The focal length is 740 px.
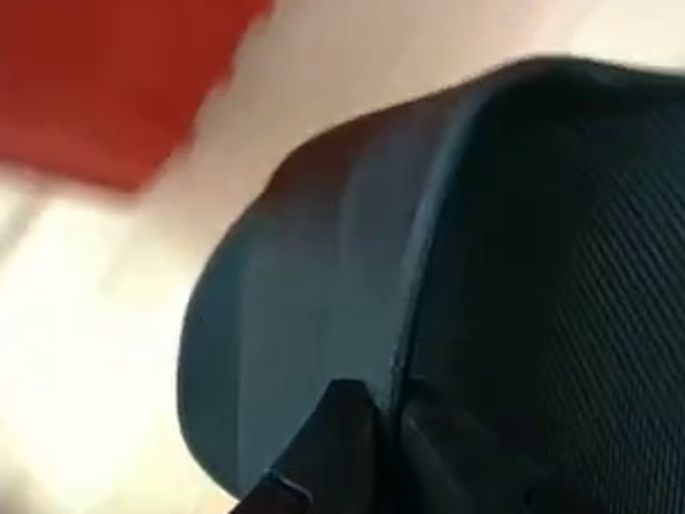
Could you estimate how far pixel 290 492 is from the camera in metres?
0.068

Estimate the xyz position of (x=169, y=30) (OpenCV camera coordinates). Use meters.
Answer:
(-0.059, -0.076, 0.248)

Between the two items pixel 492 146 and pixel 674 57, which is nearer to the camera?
pixel 492 146

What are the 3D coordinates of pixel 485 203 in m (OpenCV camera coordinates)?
(0.027, -0.010, 0.142)

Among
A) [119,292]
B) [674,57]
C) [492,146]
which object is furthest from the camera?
[119,292]

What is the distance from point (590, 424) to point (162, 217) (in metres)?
0.211

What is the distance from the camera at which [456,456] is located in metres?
0.078

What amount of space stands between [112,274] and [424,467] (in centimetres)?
25.9

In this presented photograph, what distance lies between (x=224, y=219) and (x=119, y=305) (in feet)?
0.197

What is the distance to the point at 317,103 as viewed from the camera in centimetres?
29.4

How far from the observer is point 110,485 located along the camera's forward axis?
0.299 metres

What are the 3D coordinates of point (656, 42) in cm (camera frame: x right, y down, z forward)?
(10.6, -7.3, 26.2)

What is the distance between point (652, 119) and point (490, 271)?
4.1 cm

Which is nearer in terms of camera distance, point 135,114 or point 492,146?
point 492,146

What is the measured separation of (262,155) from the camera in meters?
0.298

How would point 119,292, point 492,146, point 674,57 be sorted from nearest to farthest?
point 492,146
point 674,57
point 119,292

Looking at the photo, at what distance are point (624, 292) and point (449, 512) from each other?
8.9 cm

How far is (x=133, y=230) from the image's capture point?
0.311 metres

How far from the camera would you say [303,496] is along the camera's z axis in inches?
2.65

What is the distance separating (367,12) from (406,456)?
9.50 inches

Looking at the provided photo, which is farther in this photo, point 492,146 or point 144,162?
point 144,162

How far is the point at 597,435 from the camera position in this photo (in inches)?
5.68

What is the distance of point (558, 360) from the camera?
0.145 meters
